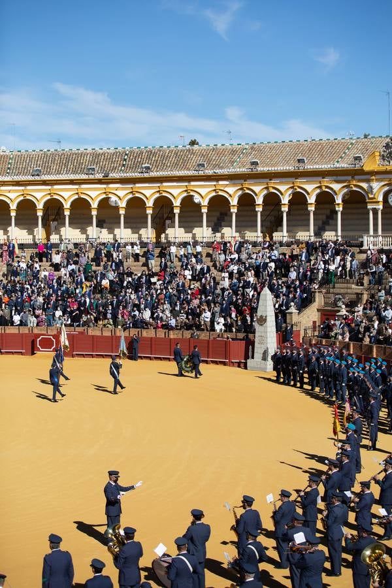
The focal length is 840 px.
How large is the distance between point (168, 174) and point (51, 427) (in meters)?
31.0

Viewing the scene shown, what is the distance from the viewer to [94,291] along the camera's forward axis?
41062mm

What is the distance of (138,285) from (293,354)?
13166 mm

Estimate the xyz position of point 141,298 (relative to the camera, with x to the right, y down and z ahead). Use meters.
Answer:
(-2.53, 0.23, 38.97)

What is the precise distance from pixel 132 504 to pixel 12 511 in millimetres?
2160

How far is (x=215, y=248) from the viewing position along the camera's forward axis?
43.6m

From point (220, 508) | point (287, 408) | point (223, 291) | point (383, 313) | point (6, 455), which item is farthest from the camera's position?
point (223, 291)

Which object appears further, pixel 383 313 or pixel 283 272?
pixel 283 272

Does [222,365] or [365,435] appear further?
[222,365]

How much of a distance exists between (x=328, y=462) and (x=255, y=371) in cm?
1824

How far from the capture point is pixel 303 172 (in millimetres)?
47875

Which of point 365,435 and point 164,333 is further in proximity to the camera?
point 164,333

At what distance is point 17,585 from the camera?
39.0 feet

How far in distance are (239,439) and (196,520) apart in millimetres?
9238

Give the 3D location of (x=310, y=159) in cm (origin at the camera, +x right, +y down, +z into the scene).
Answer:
(661, -778, 4872)

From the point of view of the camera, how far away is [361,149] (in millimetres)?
47875

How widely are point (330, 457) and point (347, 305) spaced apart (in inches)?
705

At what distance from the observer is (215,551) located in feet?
43.4

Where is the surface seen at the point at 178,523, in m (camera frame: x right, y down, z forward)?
(-0.29, 3.89, 14.23)

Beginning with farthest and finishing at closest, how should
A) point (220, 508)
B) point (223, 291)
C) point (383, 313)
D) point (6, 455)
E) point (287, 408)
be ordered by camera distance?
1. point (223, 291)
2. point (383, 313)
3. point (287, 408)
4. point (6, 455)
5. point (220, 508)

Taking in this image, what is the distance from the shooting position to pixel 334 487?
1453 centimetres

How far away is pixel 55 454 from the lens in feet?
61.5

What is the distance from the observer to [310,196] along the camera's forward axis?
1892 inches
